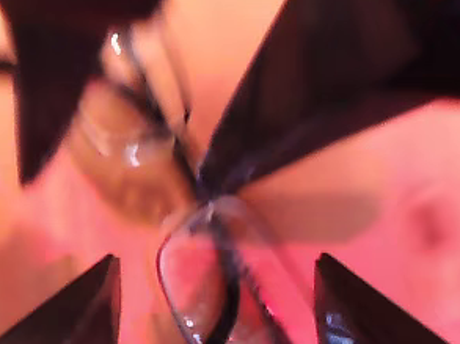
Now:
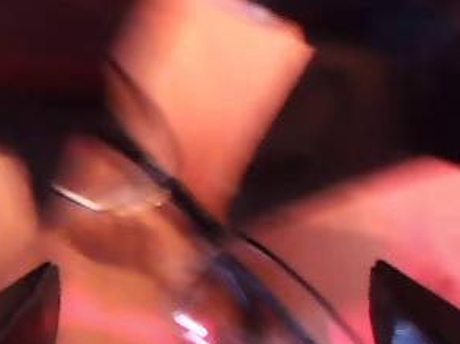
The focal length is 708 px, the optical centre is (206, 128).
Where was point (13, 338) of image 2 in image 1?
on the gripper
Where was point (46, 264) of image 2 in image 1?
on the gripper
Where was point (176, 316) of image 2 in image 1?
moved
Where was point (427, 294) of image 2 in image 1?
on the gripper
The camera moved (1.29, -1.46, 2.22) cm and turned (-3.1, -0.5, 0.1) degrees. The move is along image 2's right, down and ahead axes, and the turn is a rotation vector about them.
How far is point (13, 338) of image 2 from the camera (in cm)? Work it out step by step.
Same point in image 1: it moves with the camera, so can't triangulate
Depth ~ 10.4 cm
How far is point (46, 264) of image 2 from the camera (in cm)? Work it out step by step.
Same point in image 1: it moves with the camera, so can't triangulate
Depth ~ 12.5 cm
